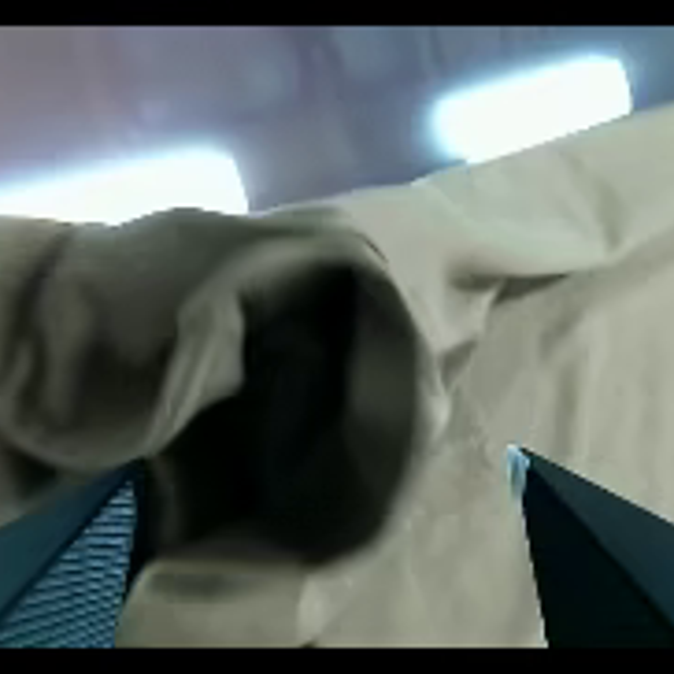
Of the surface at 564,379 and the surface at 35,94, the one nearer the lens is the surface at 35,94.
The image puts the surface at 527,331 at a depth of 0.371 m.
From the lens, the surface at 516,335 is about 0.367 m away.
